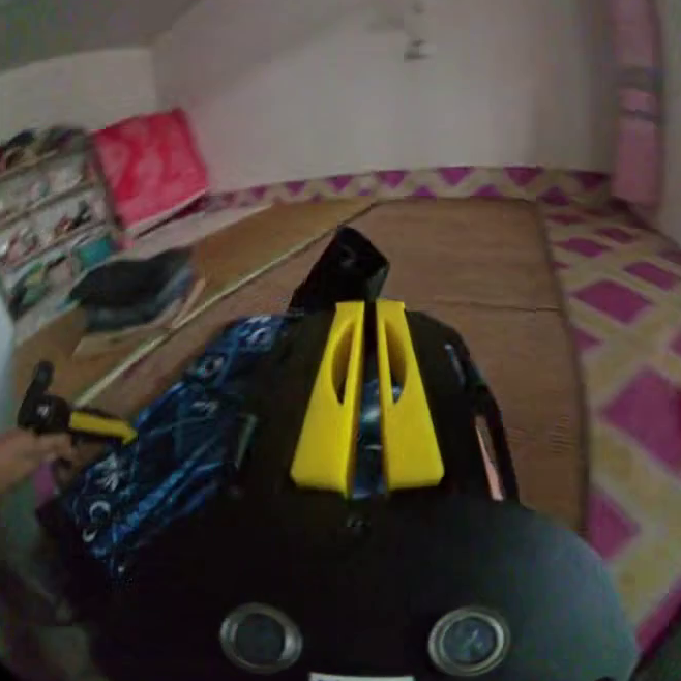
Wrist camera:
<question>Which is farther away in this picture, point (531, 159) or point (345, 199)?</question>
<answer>point (345, 199)</answer>
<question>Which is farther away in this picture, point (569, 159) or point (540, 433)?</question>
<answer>point (569, 159)</answer>
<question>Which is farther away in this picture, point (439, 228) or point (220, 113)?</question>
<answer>point (220, 113)</answer>
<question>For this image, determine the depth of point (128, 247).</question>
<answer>I'd say 2.59 meters.</answer>
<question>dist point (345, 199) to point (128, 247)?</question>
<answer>Looks like 2.34 meters.</answer>
